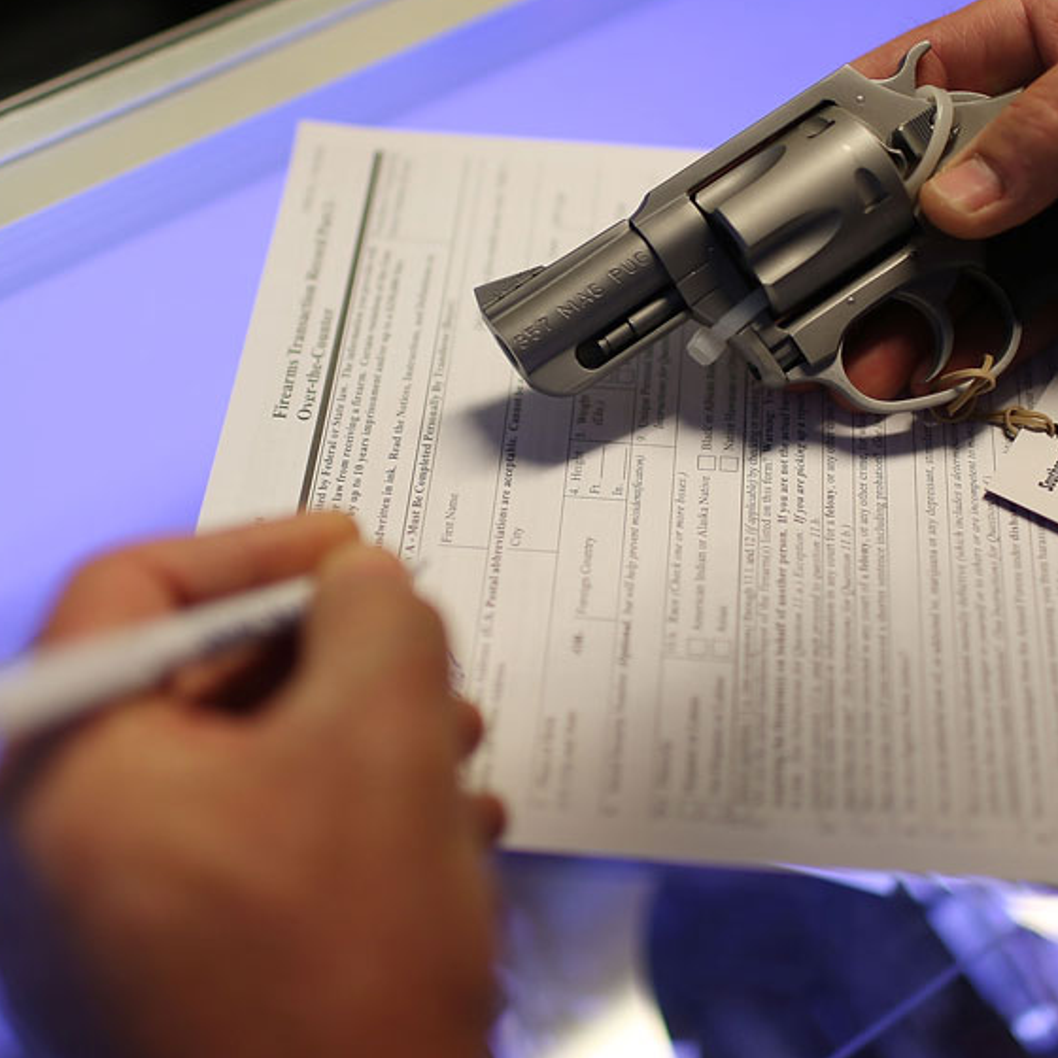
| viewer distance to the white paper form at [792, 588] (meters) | 0.359 |
